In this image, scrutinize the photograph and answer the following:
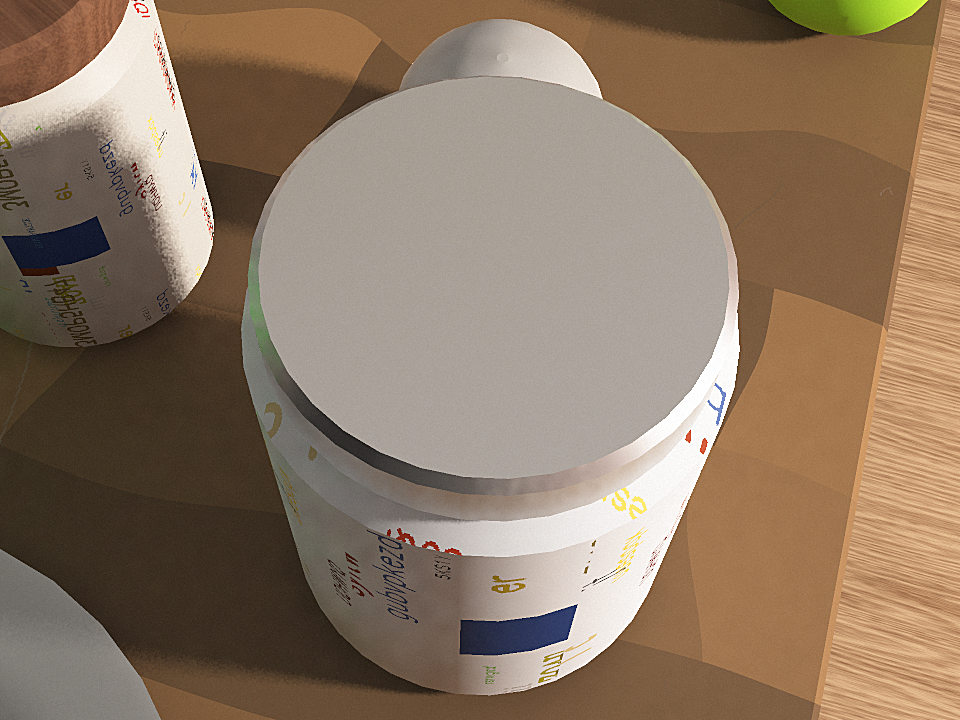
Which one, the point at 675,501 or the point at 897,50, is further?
the point at 897,50

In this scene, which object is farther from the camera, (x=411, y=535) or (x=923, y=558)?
(x=923, y=558)

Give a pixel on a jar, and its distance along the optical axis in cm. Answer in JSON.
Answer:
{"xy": [488, 372], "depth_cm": 21.0}

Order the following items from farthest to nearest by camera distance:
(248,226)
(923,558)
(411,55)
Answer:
(923,558)
(411,55)
(248,226)

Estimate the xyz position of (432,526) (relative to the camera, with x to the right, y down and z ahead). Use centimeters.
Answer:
(-0.8, 2.7, 21.6)

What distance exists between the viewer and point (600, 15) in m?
0.404

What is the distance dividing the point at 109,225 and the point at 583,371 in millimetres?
140

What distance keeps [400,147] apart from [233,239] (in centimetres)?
14.4

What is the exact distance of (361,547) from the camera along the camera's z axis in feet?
0.757

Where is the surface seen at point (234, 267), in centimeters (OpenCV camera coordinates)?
(-6.7, -2.5, 35.9)

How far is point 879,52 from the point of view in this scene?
15.72 inches

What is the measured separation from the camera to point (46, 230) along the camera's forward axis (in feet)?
0.963

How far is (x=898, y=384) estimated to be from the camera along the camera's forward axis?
1.065m

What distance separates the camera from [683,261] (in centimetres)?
22.0

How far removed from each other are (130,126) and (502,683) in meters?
0.147

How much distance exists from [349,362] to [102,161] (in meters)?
0.105

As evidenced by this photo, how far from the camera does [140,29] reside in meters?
0.278

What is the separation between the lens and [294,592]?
0.317 meters
